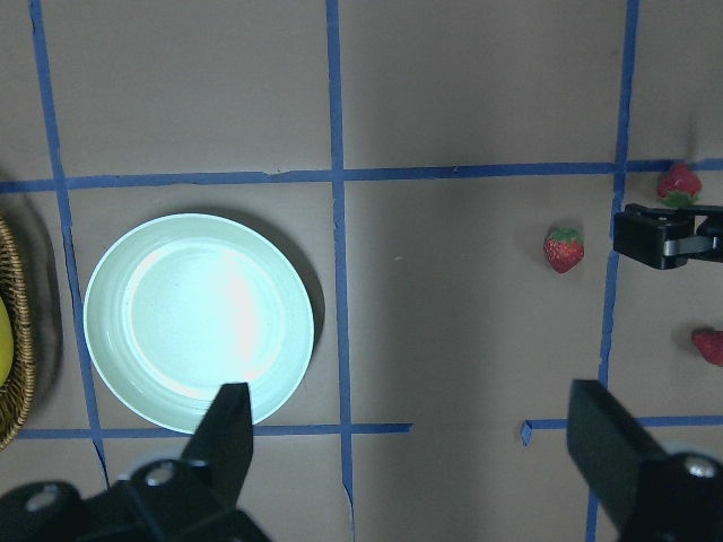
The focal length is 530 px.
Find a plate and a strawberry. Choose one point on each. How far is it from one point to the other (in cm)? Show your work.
Plate: at (197, 305), depth ≈ 46.6 cm
Strawberry: at (563, 247), depth ≈ 43.1 cm
Difference in the image plane ≈ 31.4 cm
Depth difference = 46.6 − 43.1 = 3.5 cm
Straight-line distance = √(difference in the image plane² + depth difference²) = √(31.4² + 3.5²) = 31.6 cm
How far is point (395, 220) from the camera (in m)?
0.454
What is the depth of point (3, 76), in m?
0.429
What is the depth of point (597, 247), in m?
0.459
